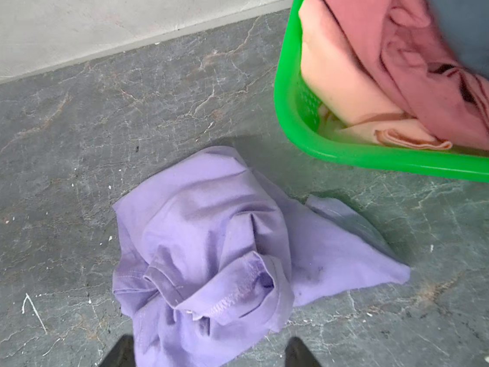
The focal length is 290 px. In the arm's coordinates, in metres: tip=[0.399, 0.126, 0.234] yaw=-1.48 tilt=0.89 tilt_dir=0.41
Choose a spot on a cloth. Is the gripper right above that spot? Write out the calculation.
Cloth: pixel (229, 254)
Spot straight below the gripper: (276, 321)
Error right in the image ≈ -0.031 m
Error up in the image ≈ 0.046 m
Image right, in the arm's axes = (cos(yaw), sin(yaw)) = (cos(-1.48), sin(-1.48)) = (0.091, -0.996)
Image up, in the arm's axes = (-sin(yaw), cos(yaw)) = (0.996, 0.091)
Move = error right × image right + error up × image up = -0.031 × (0.091, -0.996) + 0.046 × (0.996, 0.091) = (0.043, 0.035) m
Target = tip + move = (0.399, 0.126) + (0.043, 0.035) = (0.442, 0.161) m
Distance to move = √(0.043² + 0.035²) = 0.055 m
Lined up (within 0.02 m)? 0.055 ≥ 0.02, so no
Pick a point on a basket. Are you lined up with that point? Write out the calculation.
Basket: pixel (296, 102)
Spot straight below the gripper: (276, 321)
Error right in the image ≈ 0.034 m
Error up in the image ≈ 0.164 m
Image right, in the arm's axes = (cos(yaw), sin(yaw)) = (cos(-1.48), sin(-1.48)) = (0.091, -0.996)
Image up, in the arm's axes = (-sin(yaw), cos(yaw)) = (0.996, 0.091)
Move = error right × image right + error up × image up = 0.034 × (0.091, -0.996) + 0.164 × (0.996, 0.091) = (0.166, -0.019) m
Target = tip + move = (0.399, 0.126) + (0.166, -0.019) = (0.565, 0.107) m
Distance to move = √(0.166² + (-0.019)²) = 0.167 m
Lined up (within 0.02 m)? 0.167 ≥ 0.02, so no
